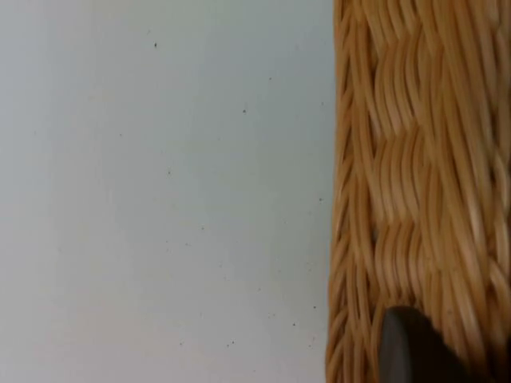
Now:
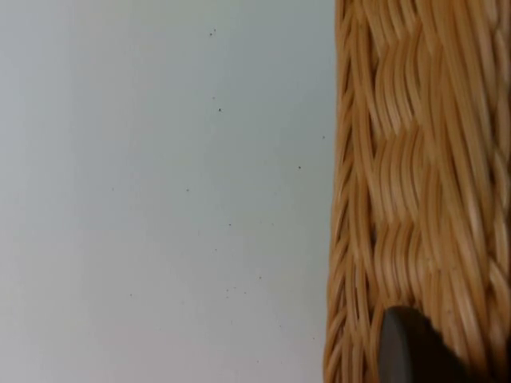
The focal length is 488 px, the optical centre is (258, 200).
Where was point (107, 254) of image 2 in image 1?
[36, 200]
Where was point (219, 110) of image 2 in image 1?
[159, 43]
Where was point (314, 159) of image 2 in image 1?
[263, 99]
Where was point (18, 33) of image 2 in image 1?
out of view
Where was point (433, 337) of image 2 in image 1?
on the gripper
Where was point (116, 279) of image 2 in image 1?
[47, 226]
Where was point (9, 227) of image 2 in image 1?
out of view
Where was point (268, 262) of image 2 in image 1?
[215, 208]
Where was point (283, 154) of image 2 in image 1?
[230, 93]
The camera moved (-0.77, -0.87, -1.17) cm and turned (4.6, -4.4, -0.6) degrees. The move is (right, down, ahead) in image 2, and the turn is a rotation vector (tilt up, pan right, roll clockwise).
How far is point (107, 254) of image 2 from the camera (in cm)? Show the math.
In image 1: (36, 200)
Lens distortion: small
Without the rotation = (36, 200) rotated by (-4.6, 4.4, 0.6) degrees = (79, 237)
Disparity in x = 79 − 107 = -28 px
Pixels from centre = 79 − 258 = -179 px
Depth = (focal length × move right − pixels from centre × move ahead) ÷ disparity = (488 × (-0.77) − (-179) × (-1.17)) ÷ (-28) = (-375.76 − 209.43) ÷ (-28) = -585.19 ÷ (-28) = 20.9 cm
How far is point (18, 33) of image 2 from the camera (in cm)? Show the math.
In image 1: out of view, so can't triangulate
Depth by eye ≈ 22.3 cm
